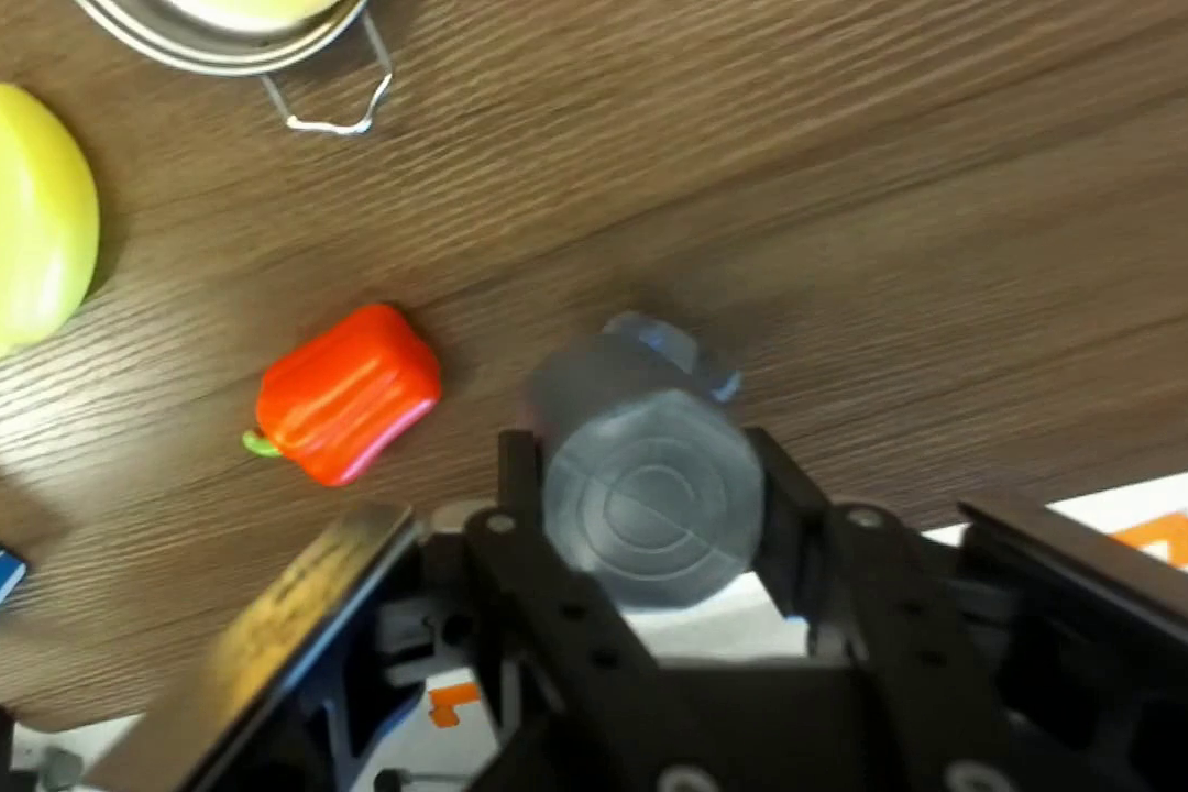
<question>Width of the orange pepper at [350, 394] please.</question>
<answer>About 6.1 cm across.</answer>
<question>camera to the orange pepper at [350, 394] distance pls</question>
<answer>Approximately 25.5 cm.</answer>
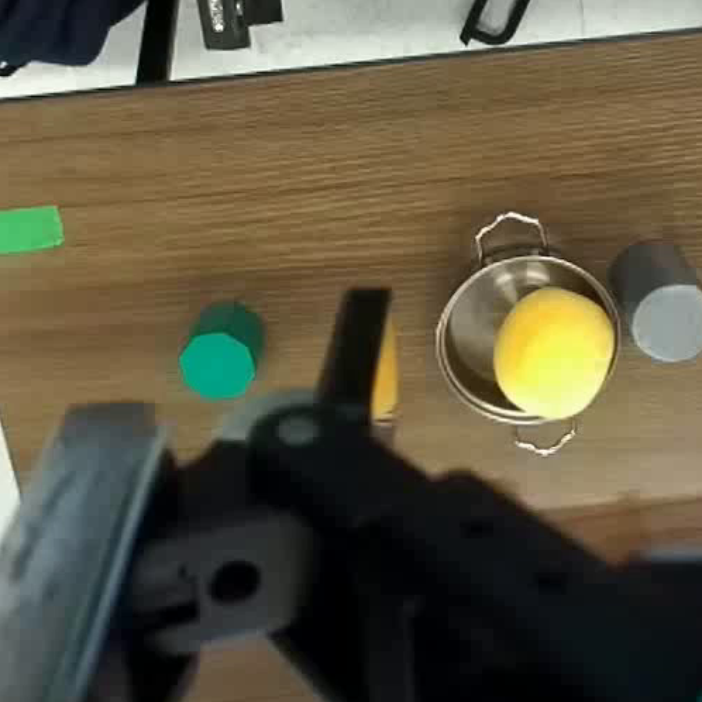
<question>Width of the gray block at [667, 309] please.</question>
<answer>About 4.5 cm across.</answer>
<question>camera to the gray block at [667, 309] distance pls</question>
<answer>Approximately 53.9 cm.</answer>
